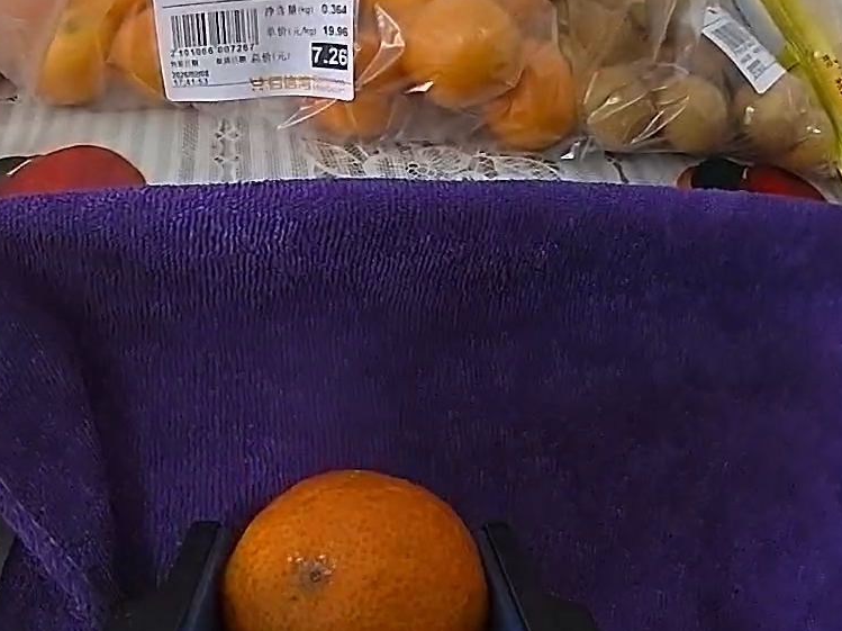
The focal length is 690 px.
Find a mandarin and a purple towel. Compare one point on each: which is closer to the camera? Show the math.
Mandarin: at (354, 600), depth ≈ 9.0 cm
Purple towel: at (476, 350), depth ≈ 15.4 cm
Comparison: 9.0 < 15.4
Closer: mandarin
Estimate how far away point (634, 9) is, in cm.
18.6
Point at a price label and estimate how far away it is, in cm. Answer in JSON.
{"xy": [253, 35], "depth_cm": 17.0}
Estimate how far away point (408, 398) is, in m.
0.15
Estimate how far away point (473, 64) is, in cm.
17.1
